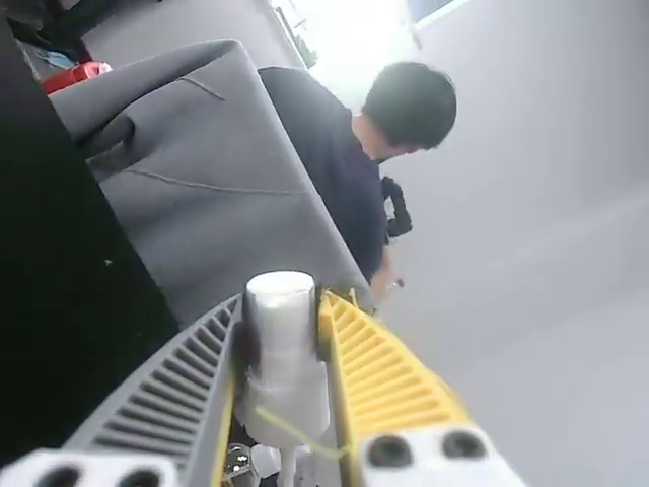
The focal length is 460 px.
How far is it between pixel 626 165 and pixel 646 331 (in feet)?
3.65

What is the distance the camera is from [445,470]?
7.4 cm

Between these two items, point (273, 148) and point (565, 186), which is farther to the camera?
point (565, 186)

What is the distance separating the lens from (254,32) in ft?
7.65

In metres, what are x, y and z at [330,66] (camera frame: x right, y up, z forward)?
(0.094, 0.954, 2.552)

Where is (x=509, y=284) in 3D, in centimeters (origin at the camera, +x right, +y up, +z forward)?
(104.1, -24.2, 244.6)

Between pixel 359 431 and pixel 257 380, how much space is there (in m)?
0.05

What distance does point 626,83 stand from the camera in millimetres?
2371

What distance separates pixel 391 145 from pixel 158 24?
1835mm

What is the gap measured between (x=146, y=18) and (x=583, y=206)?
2.45 m

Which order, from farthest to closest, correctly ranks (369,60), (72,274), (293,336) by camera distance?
(369,60) > (72,274) > (293,336)

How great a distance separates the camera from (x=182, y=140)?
0.68 meters

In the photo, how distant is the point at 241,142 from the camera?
0.68 m

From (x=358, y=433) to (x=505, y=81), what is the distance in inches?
106.37

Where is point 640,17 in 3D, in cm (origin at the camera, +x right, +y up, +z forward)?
(166.4, 112.4, 231.5)

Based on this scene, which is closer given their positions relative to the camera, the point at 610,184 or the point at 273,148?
the point at 273,148

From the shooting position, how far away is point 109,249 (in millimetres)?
507

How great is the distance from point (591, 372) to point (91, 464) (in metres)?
1.89

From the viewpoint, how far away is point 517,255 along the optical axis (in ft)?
8.12

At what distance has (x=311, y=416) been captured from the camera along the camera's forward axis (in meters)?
0.13

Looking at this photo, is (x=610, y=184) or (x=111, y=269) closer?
(x=111, y=269)

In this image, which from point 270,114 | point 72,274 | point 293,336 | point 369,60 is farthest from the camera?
point 369,60

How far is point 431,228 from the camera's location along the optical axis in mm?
2532
